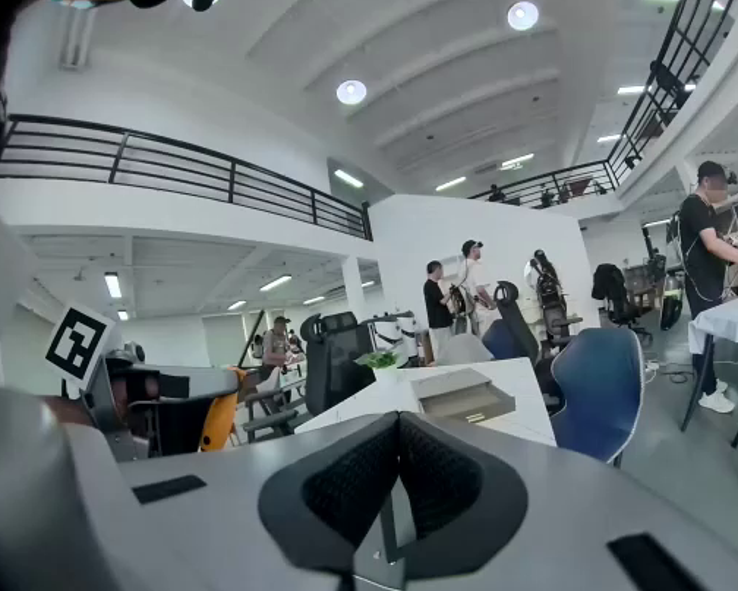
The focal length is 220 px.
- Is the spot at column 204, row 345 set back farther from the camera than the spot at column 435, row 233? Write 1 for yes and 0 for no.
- 1
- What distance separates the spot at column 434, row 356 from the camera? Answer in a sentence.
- It's about 3.61m away.
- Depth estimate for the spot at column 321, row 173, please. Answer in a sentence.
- Its depth is about 4.25m.
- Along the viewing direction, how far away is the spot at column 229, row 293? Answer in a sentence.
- It's roughly 5.28m from the lens.
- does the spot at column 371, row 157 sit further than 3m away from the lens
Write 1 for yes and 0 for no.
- 1
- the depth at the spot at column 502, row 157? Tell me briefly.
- Roughly 5.50m from the viewpoint.
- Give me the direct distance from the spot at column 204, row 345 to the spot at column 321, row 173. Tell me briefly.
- Roughly 5.95m.
